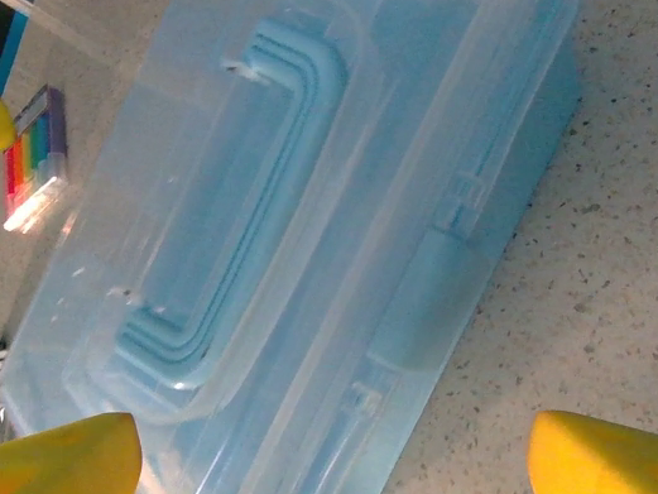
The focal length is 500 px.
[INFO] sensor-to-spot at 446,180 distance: 16 cm
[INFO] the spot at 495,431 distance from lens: 22 cm
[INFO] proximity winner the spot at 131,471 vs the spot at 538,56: the spot at 131,471
